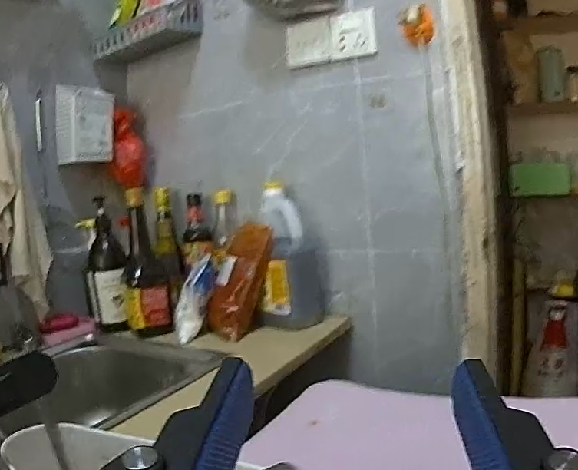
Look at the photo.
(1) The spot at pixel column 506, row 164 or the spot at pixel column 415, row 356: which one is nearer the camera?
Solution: The spot at pixel column 415, row 356
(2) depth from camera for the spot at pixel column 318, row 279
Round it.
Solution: 83 cm
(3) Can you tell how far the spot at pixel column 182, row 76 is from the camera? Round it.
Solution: 98 cm
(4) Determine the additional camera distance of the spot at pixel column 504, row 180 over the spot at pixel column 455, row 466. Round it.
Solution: 120 cm
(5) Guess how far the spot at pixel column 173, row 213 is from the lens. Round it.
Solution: 101 cm
